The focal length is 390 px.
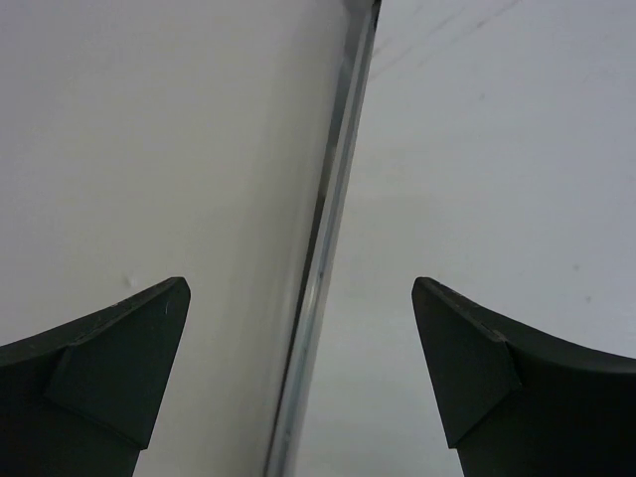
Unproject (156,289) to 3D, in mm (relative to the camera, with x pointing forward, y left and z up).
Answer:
(129, 51, -15)

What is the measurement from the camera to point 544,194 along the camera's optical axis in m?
0.317

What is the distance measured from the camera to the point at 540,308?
0.291 meters

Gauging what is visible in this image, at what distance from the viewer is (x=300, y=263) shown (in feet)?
1.497

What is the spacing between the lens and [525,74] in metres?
0.360

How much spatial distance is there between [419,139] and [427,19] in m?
0.162

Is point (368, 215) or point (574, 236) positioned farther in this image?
point (368, 215)

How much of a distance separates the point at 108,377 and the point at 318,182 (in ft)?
1.329

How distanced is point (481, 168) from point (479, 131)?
4.0 cm

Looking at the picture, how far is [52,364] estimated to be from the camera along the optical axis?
0.075 meters

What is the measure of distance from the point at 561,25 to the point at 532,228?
204 millimetres

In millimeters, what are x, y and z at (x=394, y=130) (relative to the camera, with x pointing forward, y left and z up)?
(410, -89, 120)

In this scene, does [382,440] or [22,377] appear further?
[382,440]

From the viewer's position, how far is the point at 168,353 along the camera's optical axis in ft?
0.436

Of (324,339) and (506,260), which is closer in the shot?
(506,260)

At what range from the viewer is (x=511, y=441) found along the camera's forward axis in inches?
3.06

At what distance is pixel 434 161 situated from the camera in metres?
0.375

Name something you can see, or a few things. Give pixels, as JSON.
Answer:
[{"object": "metal rail", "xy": [333, 214]}, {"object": "wall", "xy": [149, 129]}]
